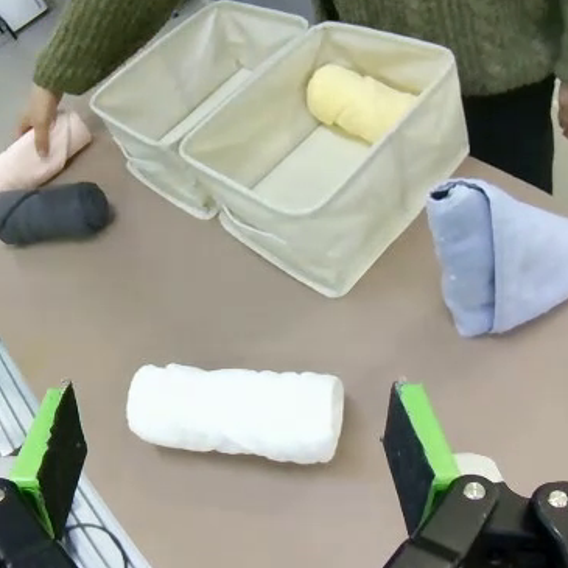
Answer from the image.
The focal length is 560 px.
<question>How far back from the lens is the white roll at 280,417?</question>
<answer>18.7 inches.</answer>
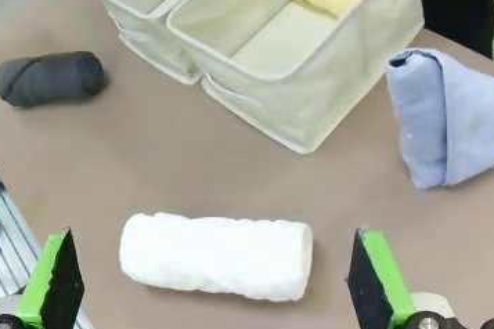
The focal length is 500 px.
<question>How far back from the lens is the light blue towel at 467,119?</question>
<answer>17.6 inches.</answer>
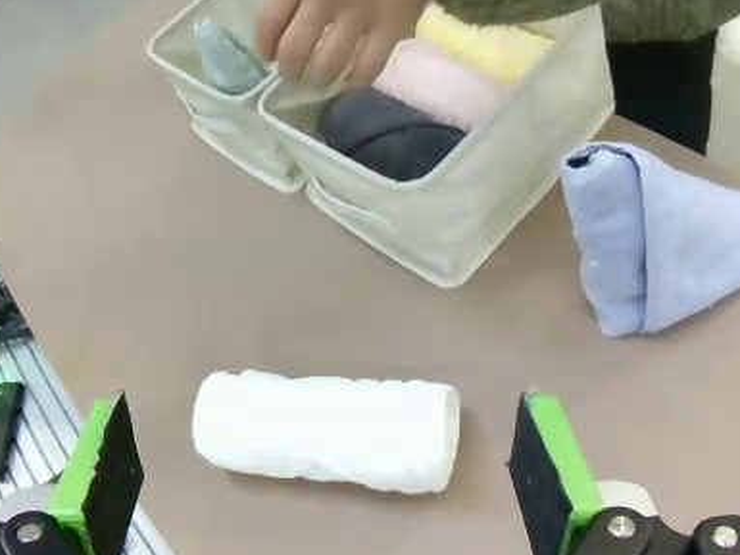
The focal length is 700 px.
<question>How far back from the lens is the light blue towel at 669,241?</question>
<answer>17.5 inches.</answer>
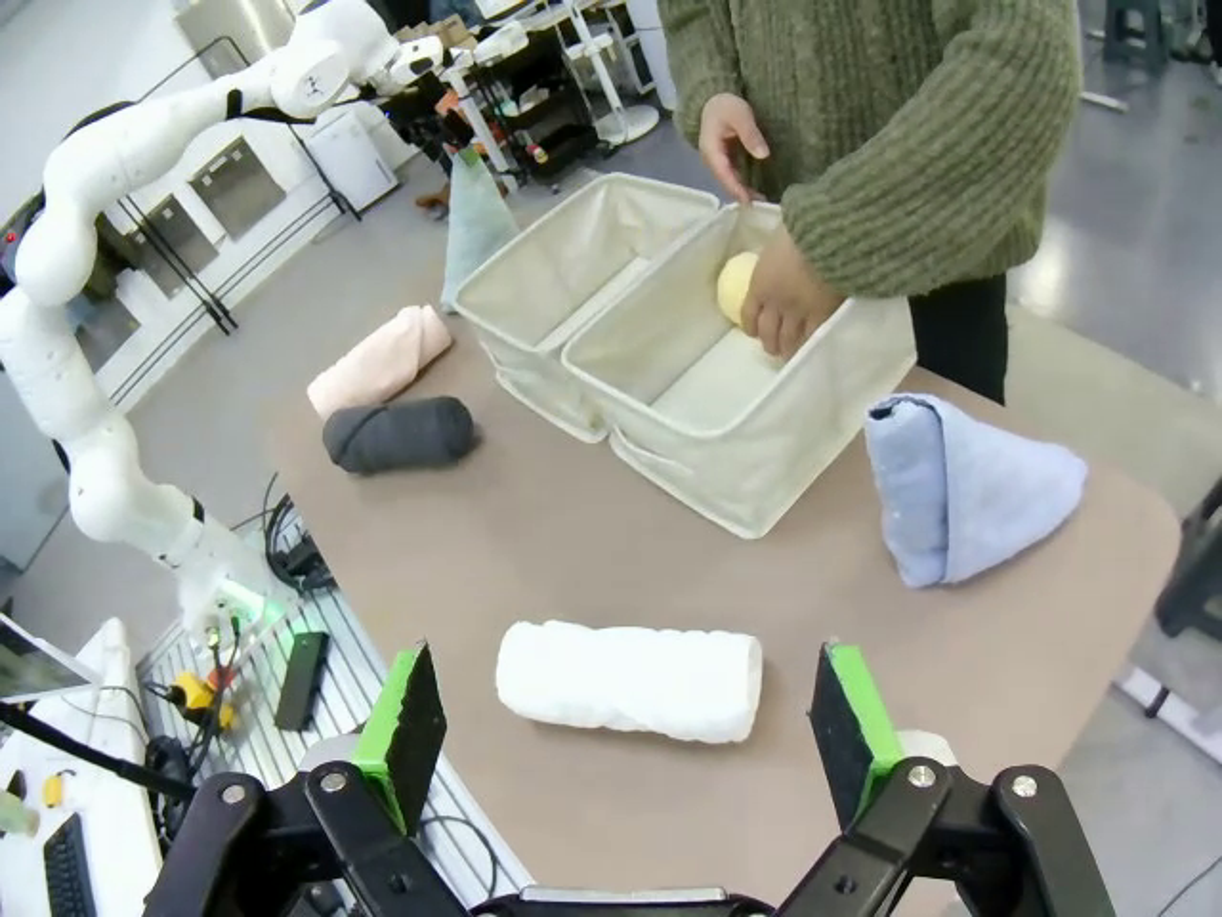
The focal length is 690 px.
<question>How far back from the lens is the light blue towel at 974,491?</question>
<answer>17.6 inches.</answer>
